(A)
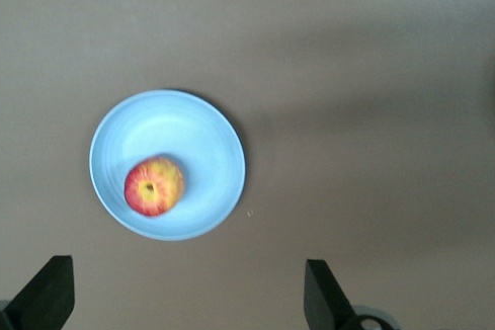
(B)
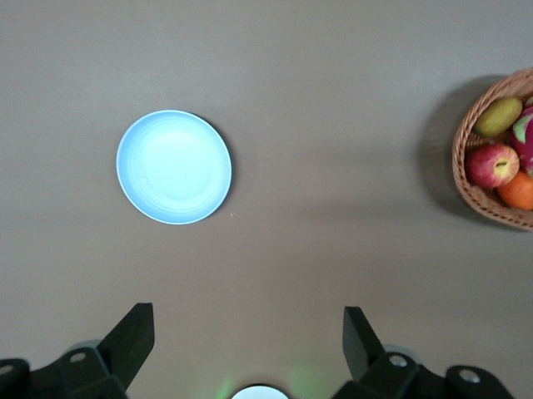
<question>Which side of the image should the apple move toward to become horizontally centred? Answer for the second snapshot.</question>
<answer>left</answer>
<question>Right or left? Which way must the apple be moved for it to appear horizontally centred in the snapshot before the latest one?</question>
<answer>right</answer>
